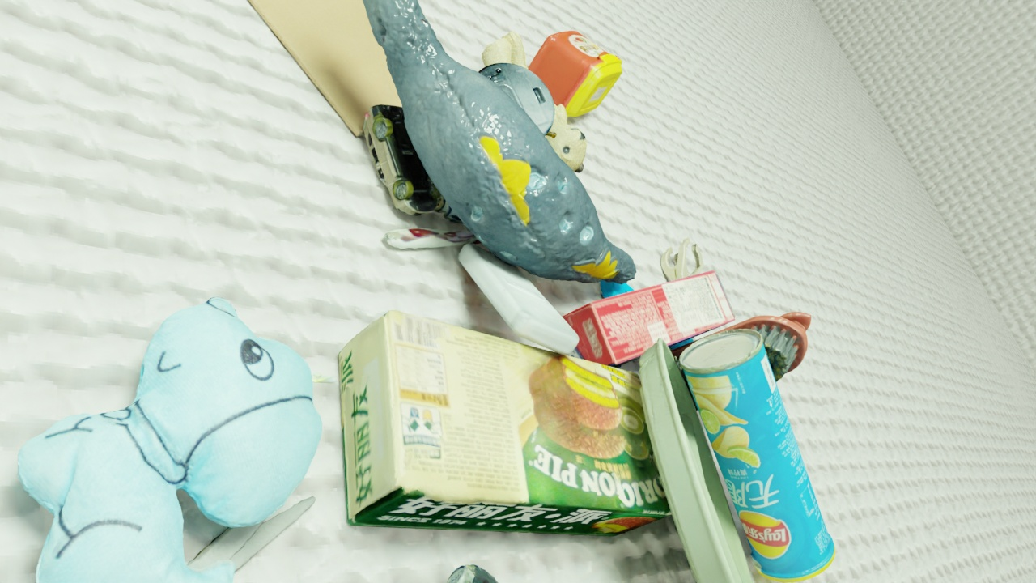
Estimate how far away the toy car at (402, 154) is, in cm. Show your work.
Edges: (373, 105), (422, 213)
Physical size across the view ≈ 9.4 cm
Apparent size = √((422 − 373)² + (213 − 105)²) = 119 px
Focal length ≈ 740 px
Depth = focal length × physical size ÷ apparent size = 740 × 9.4 ÷ 119 = 58.5 cm
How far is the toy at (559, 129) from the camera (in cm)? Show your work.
Edges: (495, 41), (581, 172)
Physical size across the view ≈ 15.8 cm
Apparent size = √((581 − 495)² + (172 − 41)²) = 157 px
Depth = focal length × physical size ÷ apparent size = 740 × 15.8 ÷ 157 = 74.5 cm
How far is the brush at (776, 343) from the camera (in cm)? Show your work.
Edges: (673, 348), (794, 369)
Physical size across the view ≈ 11.4 cm
Apparent size = √((794 − 673)² + (369 − 348)²) = 123 px
Depth = focal length × physical size ÷ apparent size = 740 × 11.4 ÷ 123 = 68.6 cm
